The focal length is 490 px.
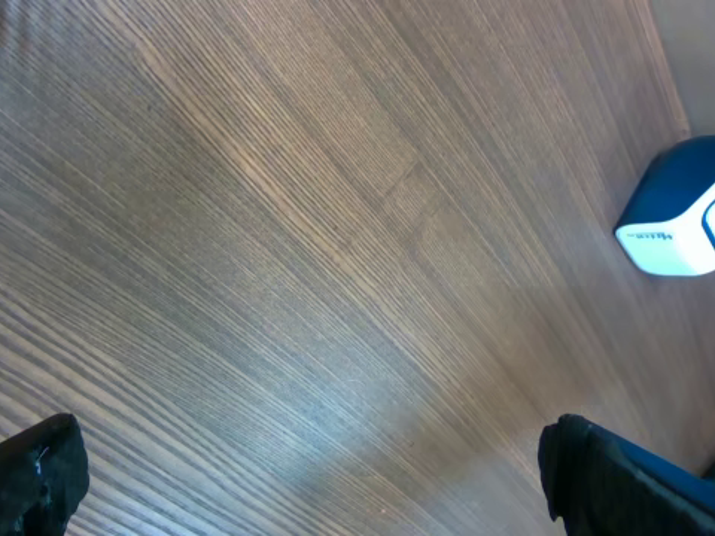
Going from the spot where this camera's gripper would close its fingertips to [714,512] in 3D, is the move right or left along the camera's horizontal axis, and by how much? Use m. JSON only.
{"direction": "right", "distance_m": 0.052}

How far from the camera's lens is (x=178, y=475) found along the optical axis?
0.907 ft

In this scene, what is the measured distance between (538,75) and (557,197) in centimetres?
10.2

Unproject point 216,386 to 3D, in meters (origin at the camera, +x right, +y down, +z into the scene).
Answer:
(-0.084, 0.070, 0.281)

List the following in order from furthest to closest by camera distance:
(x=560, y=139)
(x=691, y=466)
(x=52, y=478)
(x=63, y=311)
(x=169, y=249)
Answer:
(x=691, y=466) → (x=560, y=139) → (x=169, y=249) → (x=63, y=311) → (x=52, y=478)

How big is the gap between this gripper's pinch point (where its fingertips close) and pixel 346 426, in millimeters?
256

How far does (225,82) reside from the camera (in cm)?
25.7

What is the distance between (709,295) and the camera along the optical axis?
0.608 m

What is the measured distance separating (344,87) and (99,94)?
0.141 metres

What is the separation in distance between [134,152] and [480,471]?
0.373 meters

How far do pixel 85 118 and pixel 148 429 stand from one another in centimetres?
16.9

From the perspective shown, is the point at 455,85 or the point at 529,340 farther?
the point at 529,340

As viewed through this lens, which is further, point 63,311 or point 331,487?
point 331,487

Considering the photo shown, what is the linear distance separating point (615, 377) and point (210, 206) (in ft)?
1.510

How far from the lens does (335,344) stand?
324 mm

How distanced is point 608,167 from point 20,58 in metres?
0.456

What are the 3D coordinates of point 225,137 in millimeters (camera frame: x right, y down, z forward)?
(-73, -72, 262)

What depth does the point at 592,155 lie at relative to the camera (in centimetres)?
44.2

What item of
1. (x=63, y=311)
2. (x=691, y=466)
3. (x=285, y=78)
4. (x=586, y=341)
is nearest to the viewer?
(x=63, y=311)

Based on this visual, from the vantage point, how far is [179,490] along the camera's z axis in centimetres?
27.8

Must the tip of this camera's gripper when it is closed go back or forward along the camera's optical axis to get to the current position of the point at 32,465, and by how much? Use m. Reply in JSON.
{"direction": "back", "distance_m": 0.021}

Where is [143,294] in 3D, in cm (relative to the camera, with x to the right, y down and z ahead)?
(-11.4, 1.4, 25.0)

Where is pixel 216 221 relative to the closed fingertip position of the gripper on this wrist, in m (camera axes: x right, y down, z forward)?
(-0.071, -0.060, 0.171)

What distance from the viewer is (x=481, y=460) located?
42.6 centimetres

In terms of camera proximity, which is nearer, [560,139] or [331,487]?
[331,487]

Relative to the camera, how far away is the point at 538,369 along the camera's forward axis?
449 millimetres

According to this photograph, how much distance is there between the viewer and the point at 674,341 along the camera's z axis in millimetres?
580
